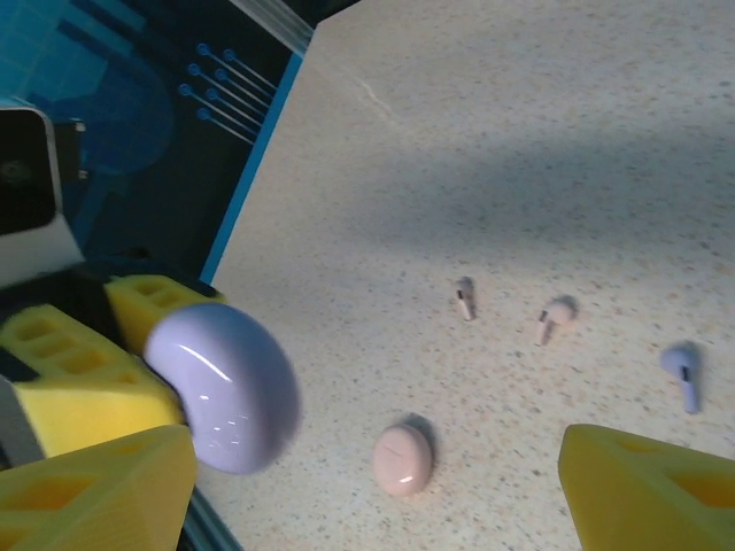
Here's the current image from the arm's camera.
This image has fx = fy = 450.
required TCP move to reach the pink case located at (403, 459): Right 2 centimeters, down 18 centimeters, forward 16 centimeters.
